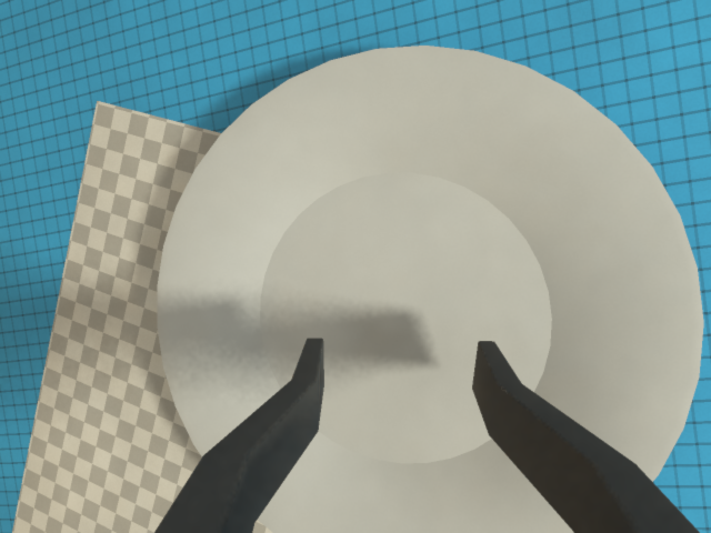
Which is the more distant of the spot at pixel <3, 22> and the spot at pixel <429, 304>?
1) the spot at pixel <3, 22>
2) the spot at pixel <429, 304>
1
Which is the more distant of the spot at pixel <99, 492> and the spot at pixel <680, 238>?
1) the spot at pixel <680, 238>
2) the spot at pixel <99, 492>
2
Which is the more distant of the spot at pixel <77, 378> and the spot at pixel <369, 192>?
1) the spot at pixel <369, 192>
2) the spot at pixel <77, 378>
2
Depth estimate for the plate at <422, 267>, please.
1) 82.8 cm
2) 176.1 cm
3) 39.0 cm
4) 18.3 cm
4
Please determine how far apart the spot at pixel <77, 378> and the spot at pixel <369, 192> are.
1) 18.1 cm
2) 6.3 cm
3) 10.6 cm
1
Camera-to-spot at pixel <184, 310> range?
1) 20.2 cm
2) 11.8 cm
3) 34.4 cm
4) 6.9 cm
1
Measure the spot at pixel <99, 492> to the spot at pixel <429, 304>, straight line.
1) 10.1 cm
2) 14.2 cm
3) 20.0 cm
3
